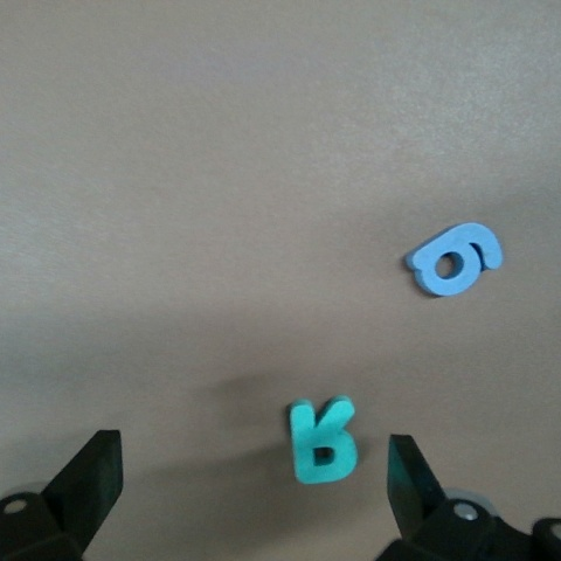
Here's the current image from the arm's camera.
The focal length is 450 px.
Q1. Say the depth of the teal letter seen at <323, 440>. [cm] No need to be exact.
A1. Estimated at 18cm.

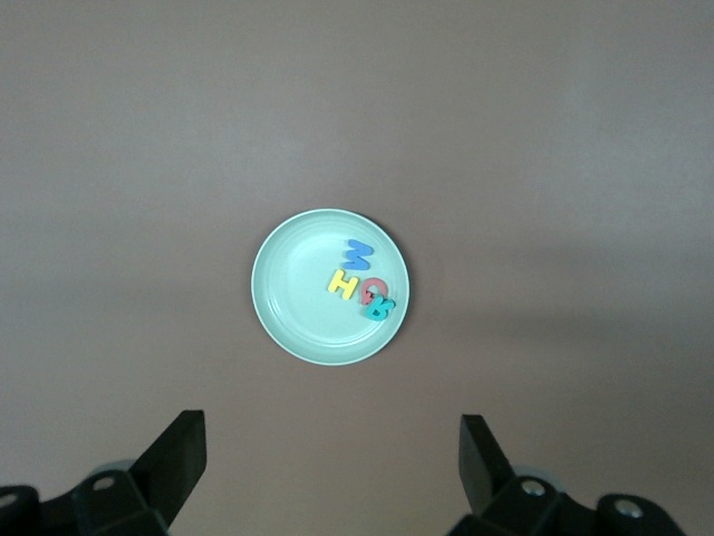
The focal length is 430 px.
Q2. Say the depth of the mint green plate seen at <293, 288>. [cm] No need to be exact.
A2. Estimated at 57cm.

